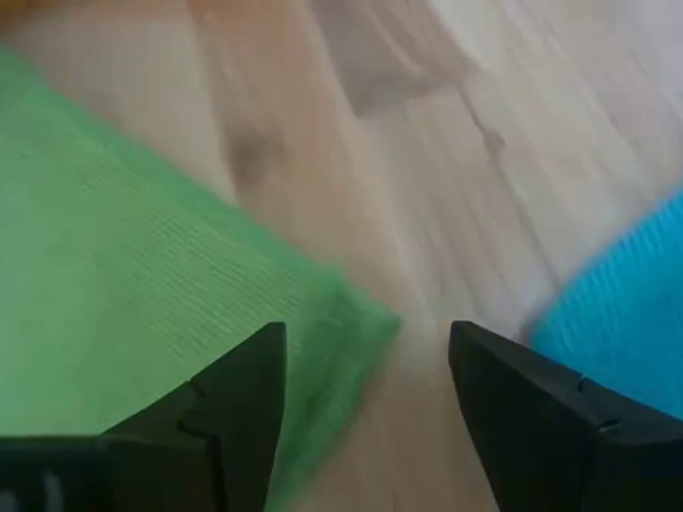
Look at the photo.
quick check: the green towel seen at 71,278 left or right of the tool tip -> left
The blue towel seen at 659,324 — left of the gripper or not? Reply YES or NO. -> NO
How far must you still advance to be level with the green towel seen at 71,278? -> 4 centimeters
